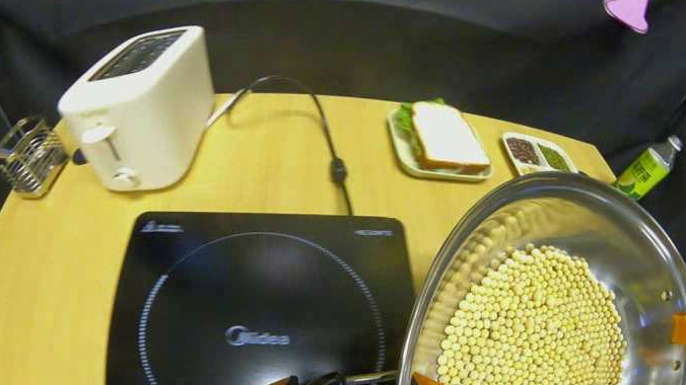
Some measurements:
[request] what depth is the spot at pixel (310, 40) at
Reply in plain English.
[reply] I'd estimate 0.459 m.
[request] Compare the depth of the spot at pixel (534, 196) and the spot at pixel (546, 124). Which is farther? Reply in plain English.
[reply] The more distant is the spot at pixel (546, 124).
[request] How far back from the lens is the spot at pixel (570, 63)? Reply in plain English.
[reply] Approximately 0.507 m.
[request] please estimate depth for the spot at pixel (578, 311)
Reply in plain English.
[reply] Roughly 0.196 m from the viewpoint.
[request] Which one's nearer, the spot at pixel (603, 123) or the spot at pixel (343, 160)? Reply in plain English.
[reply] the spot at pixel (343, 160)
